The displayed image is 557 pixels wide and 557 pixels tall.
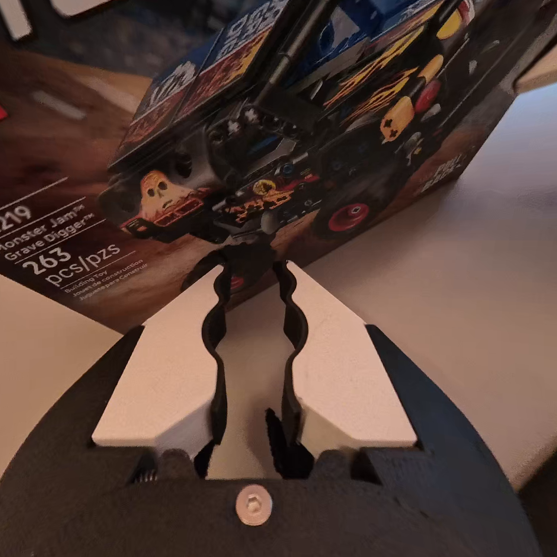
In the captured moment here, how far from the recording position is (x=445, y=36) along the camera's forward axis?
4.57 inches

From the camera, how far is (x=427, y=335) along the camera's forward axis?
0.195 meters

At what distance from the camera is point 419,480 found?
56 mm

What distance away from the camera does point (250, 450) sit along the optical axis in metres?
0.167

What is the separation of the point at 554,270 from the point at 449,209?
7.5cm

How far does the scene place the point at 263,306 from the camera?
0.206 meters

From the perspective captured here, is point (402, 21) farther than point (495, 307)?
No

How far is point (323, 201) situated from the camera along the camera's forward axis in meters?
0.162

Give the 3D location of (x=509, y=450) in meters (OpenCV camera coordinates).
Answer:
(0.124, 0.094, 0.166)

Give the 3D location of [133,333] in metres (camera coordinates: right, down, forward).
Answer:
(-0.045, 0.017, 0.087)

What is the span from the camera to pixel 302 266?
0.215 metres

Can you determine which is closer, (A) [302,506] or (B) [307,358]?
(A) [302,506]

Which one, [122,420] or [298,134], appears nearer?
[122,420]

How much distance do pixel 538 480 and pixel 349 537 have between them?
17.5 centimetres

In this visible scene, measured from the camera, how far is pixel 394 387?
0.245 feet

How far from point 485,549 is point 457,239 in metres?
0.210

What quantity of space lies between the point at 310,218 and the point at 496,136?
199mm

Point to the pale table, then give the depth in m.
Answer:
(460,287), 0.208 m
